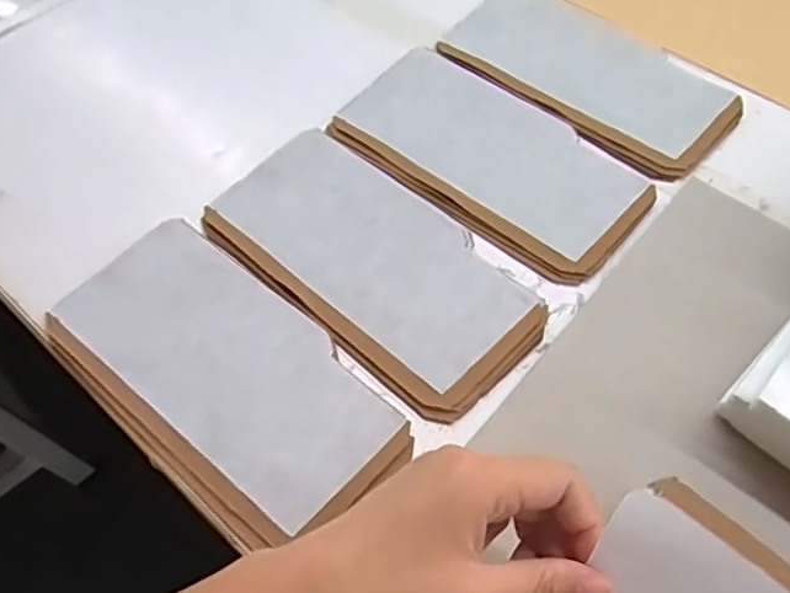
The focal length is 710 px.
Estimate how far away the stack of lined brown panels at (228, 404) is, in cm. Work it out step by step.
Edges: (110, 261), (345, 510)
Actual size ~ 19.6 cm
Size in pixels = sqrt((345 - 110)**2 + (510 - 261)**2) = 342 px
Distance from the camera = focal length * actual size / size in pixels = 710 * 19.6 / 342 = 40.7 cm
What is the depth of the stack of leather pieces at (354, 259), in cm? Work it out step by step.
Edges: (259, 164), (505, 374)
Actual size ~ 20.3 cm
Size in pixels = sqrt((505 - 259)**2 + (374 - 164)**2) = 323 px
Distance from the camera = focal length * actual size / size in pixels = 710 * 20.3 / 323 = 44.6 cm
